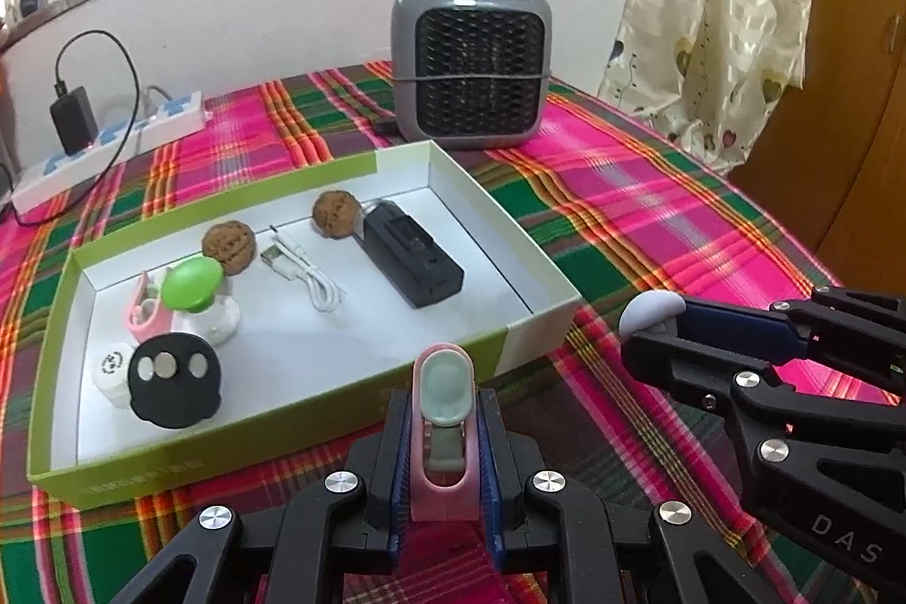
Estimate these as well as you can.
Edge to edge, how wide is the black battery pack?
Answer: My estimate is 3.0 centimeters.
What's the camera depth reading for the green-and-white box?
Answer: Somewhere near 16.4 centimeters.
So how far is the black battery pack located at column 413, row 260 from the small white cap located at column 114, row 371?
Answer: Just about 15.1 centimeters.
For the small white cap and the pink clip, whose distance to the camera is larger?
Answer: The pink clip, by depth.
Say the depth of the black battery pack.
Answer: I'd say 19.2 centimeters.
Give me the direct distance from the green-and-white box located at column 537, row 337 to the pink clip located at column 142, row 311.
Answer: approx 18.9 centimeters
